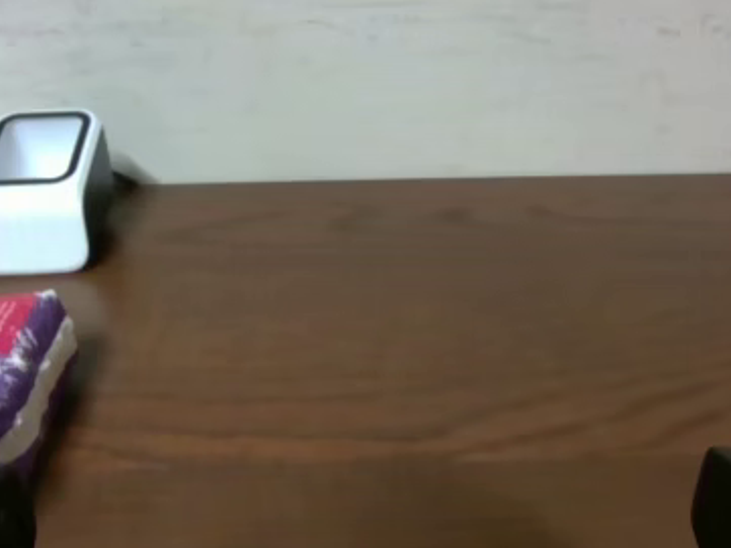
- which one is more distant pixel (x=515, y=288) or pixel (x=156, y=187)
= pixel (x=156, y=187)
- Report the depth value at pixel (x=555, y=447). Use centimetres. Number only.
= 32.4
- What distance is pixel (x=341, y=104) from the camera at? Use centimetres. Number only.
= 57.5
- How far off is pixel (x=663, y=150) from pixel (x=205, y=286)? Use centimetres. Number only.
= 43.2
